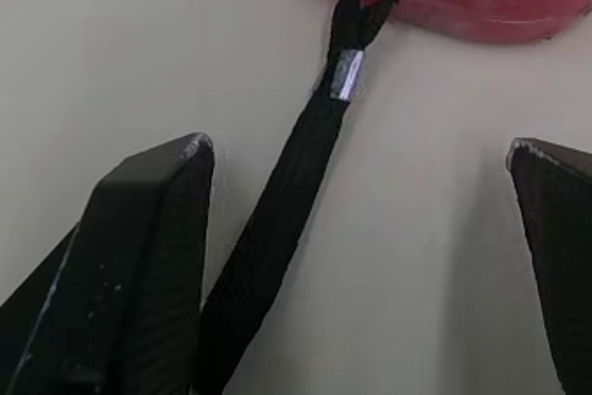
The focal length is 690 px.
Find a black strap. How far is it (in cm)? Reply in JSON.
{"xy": [245, 291], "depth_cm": 9.8}
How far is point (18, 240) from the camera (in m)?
0.099
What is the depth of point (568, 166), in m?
0.093
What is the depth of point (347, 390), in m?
0.093
